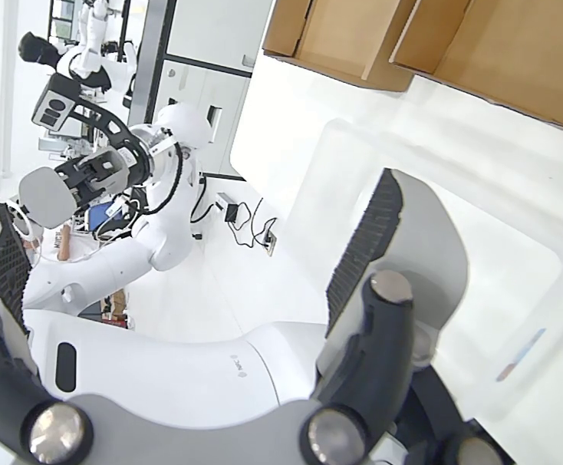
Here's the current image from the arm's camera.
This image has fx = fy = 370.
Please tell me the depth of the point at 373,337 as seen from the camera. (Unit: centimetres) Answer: about 7.6cm
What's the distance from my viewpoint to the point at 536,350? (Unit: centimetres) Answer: about 38.0cm
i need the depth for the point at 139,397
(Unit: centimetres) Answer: about 41.5cm
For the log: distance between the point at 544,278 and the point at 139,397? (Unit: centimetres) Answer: about 42.4cm
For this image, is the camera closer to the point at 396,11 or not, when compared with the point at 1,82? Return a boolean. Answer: true
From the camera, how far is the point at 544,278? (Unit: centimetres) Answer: about 37.5cm
